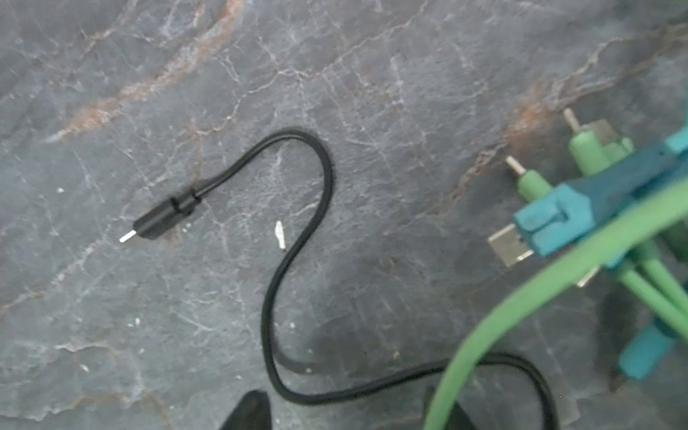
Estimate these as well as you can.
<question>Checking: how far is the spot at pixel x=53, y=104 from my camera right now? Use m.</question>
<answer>0.151 m.</answer>
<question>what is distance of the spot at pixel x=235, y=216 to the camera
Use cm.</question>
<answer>12.7 cm.</answer>
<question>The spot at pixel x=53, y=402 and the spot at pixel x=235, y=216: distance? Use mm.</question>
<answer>99 mm.</answer>
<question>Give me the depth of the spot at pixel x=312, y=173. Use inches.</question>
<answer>4.8 in.</answer>
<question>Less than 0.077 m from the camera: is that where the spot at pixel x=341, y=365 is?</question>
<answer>No.</answer>
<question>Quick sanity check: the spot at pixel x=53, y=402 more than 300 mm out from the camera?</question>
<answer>No.</answer>
